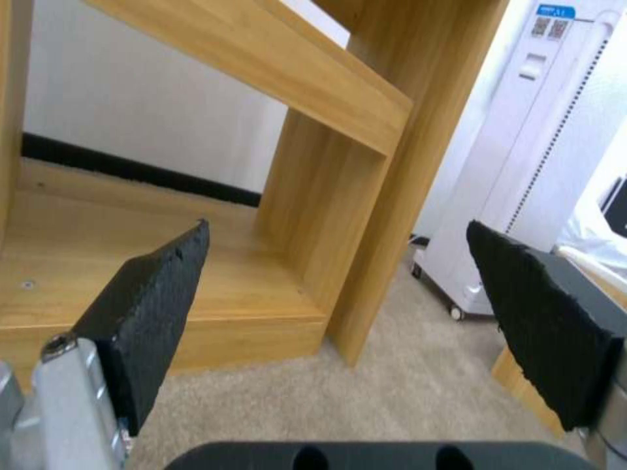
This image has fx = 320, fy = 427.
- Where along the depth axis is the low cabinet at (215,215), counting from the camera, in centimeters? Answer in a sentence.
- The camera sees the low cabinet at (215,215) at a depth of 83.7 cm.
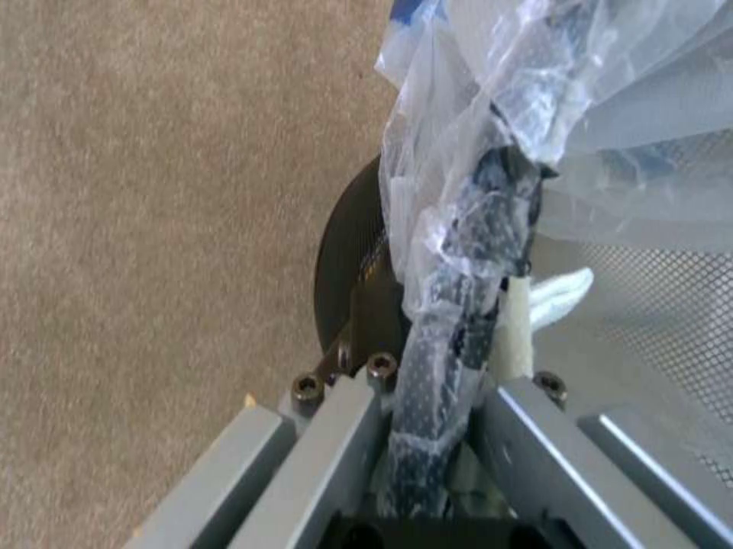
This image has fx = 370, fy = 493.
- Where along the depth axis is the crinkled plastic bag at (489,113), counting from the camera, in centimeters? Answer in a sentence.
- The camera sees the crinkled plastic bag at (489,113) at a depth of 9.6 cm.
